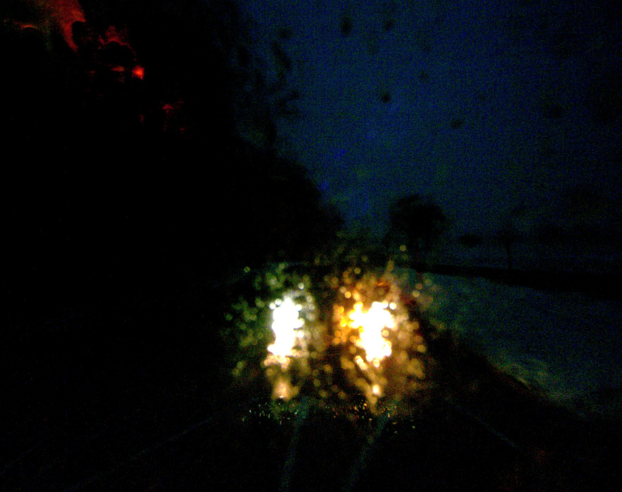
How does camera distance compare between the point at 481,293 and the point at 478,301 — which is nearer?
the point at 478,301

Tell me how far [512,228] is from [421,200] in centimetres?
4278

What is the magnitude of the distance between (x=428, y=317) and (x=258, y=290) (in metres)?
7.38

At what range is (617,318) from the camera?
16.7 feet

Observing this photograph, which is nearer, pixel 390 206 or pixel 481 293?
pixel 481 293

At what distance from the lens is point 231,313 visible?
25.8 feet

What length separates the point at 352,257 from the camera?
41851mm

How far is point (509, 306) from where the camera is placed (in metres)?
6.28

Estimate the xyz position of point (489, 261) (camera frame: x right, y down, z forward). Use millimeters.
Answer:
(15374, 1338, 23987)

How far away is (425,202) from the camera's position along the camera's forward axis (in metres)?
48.5

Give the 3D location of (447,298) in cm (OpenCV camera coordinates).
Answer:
(397, 154, 799)

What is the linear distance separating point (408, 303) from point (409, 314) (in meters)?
0.90

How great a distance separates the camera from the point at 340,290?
219 inches

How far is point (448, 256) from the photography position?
1188 inches

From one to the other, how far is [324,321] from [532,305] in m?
5.53

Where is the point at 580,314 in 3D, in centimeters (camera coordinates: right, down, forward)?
(533, 135, 548)

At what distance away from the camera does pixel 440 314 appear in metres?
6.28

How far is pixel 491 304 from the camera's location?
270 inches

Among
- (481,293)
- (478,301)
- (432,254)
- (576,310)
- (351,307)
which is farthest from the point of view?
(432,254)

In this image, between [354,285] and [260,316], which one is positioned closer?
[354,285]

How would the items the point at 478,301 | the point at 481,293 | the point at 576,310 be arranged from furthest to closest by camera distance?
the point at 481,293
the point at 478,301
the point at 576,310

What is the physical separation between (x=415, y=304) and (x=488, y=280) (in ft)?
25.5

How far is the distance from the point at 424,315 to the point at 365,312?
321 cm
